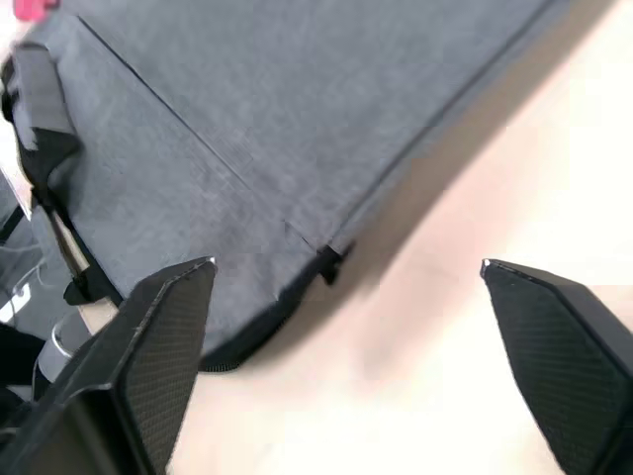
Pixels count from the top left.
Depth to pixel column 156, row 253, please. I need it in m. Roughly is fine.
Depth: 0.19 metres.
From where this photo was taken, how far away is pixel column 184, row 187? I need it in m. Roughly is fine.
That's 0.18 metres.
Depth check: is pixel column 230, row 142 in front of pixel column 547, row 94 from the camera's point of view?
no
